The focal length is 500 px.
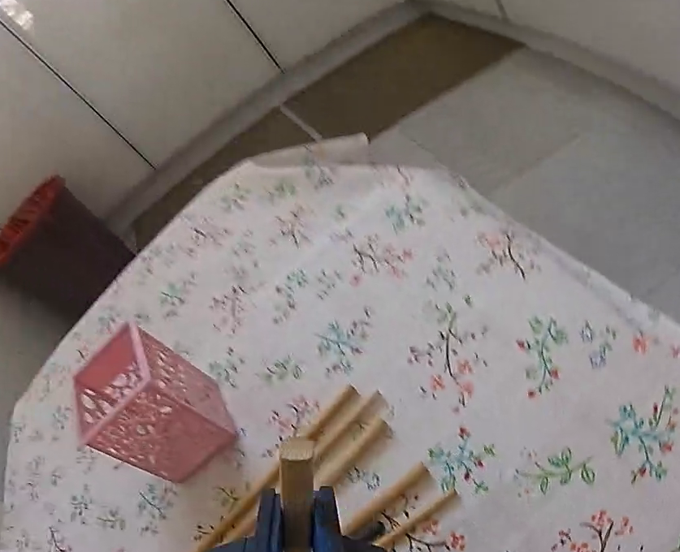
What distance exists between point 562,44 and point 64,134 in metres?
1.09

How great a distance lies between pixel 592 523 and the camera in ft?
0.71

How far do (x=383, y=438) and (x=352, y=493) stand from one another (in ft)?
0.13

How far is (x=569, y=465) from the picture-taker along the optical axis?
0.796 ft

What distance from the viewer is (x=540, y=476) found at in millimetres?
247

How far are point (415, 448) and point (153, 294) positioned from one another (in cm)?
35.0

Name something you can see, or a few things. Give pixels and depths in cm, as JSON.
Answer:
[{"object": "pink basket", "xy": [153, 416], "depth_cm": 31.4}]

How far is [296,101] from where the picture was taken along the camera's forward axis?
1.24m

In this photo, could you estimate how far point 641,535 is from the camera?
0.656 feet

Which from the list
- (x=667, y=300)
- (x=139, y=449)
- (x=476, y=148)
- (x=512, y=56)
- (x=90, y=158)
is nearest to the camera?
(x=139, y=449)

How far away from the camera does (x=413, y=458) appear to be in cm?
28.9

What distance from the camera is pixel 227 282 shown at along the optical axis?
1.570ft

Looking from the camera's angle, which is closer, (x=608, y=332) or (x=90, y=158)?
(x=608, y=332)

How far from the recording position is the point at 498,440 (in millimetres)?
272

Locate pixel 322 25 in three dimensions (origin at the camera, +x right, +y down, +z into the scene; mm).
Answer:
(-31, -641, 1157)

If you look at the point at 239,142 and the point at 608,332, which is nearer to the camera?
the point at 608,332

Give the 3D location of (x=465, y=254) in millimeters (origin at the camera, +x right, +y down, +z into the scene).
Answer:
(93, -18, 367)

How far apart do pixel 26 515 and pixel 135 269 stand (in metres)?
0.32
